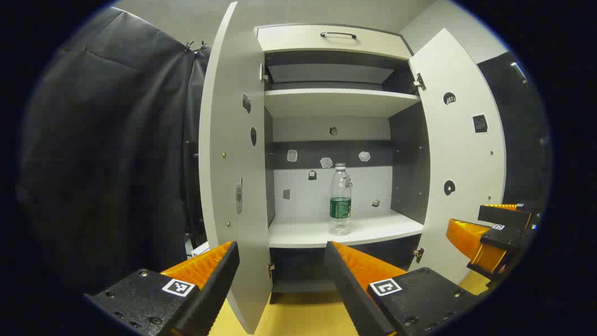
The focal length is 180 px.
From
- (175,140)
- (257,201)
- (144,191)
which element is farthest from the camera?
(175,140)

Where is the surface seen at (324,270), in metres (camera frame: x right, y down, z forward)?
(0.101, 0.408, 0.527)

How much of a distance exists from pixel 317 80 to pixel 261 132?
450mm

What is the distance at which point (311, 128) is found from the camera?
0.680m

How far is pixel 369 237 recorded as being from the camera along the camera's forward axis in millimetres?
427

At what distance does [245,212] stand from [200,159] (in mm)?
134

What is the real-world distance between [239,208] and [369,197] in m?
0.589

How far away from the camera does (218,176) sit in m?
0.175

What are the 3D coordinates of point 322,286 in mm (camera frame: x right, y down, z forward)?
(85, 417, 437)

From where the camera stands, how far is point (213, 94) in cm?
16.1

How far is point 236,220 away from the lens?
0.219 metres

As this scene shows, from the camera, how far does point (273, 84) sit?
66.7 centimetres

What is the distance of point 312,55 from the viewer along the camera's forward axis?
1.468 ft

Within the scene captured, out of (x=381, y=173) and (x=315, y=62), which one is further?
(x=381, y=173)

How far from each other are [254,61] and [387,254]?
843 millimetres

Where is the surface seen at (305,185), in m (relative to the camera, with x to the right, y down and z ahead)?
(0.028, 0.078, 0.681)

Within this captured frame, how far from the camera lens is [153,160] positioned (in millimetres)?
524

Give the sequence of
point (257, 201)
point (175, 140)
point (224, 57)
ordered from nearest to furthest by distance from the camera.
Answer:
1. point (224, 57)
2. point (257, 201)
3. point (175, 140)

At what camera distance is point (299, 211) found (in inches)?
26.87

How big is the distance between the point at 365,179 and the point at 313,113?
1.172ft

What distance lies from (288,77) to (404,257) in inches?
34.88

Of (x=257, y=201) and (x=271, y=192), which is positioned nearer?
(x=257, y=201)

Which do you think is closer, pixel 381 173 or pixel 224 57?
pixel 224 57
